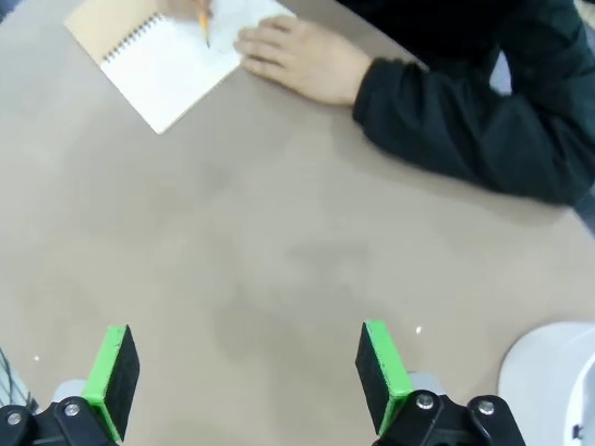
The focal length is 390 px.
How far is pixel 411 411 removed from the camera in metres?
0.090

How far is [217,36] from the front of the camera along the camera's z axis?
16.69 inches

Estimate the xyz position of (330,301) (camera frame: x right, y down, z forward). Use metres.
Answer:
(0.032, 0.074, 0.367)

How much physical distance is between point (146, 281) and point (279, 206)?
0.512ft

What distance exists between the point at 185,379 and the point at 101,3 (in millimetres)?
505

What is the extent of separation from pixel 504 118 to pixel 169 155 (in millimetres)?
338

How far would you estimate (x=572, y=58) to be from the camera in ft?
0.971

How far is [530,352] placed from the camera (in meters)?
0.310

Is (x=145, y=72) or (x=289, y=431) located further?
(x=145, y=72)

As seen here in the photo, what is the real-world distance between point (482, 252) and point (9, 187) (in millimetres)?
562

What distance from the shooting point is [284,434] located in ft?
1.138

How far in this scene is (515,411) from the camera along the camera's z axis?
0.297 metres

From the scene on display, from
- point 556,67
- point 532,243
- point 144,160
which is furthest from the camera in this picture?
point 144,160

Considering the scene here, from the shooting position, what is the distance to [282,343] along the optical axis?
0.363m

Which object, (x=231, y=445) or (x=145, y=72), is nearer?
(x=231, y=445)

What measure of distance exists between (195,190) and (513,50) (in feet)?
1.202

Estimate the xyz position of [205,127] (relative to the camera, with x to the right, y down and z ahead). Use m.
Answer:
(-0.097, -0.102, 0.405)

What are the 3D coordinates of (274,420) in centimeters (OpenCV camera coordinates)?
(-2.2, 19.1, 35.0)

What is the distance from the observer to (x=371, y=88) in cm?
35.1

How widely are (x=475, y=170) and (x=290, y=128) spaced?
18.9 cm

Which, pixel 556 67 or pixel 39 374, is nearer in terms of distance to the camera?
pixel 556 67

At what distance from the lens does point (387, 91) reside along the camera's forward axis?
1.123ft

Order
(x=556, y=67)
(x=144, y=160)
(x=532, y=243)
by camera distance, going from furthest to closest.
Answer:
(x=144, y=160) > (x=532, y=243) > (x=556, y=67)
